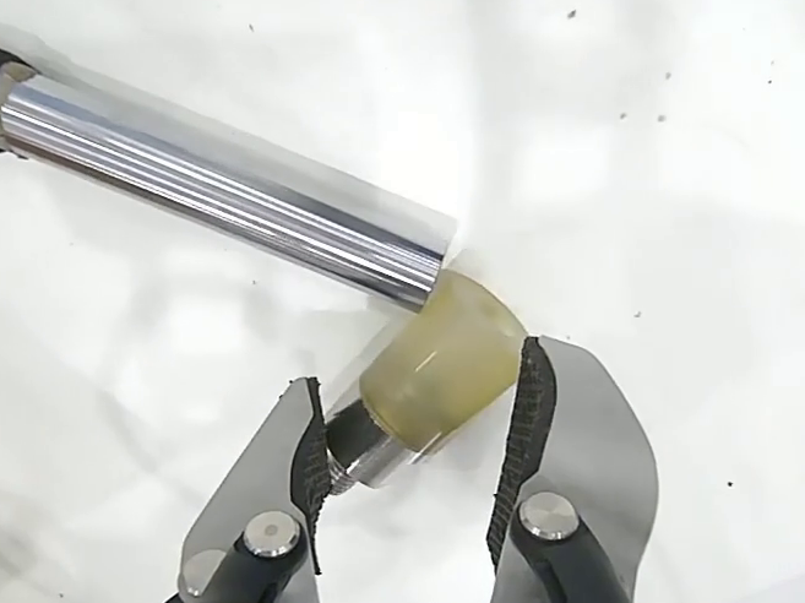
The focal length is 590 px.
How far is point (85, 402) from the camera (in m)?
0.159
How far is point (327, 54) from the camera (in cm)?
11.0
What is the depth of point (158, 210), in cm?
12.8
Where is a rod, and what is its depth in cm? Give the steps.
Position in the image: (302, 210)
Edges: (38, 160), (68, 80)
Apparent size = √((68 − 38)² + (160 − 80)²) = 85 px
True size ≈ 1.7 cm
Depth = focal length × true size / apparent size = 590 × 1.7 / 85 = 11.8 cm
